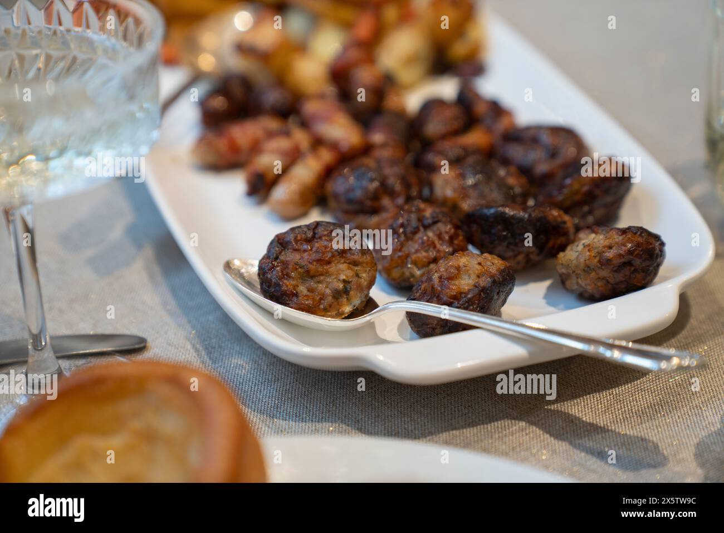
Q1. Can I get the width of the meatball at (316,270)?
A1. about 4.9 centimeters

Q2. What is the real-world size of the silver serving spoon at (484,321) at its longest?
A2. about 19.0 centimeters

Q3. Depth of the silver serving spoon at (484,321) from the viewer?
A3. about 41.6 centimeters

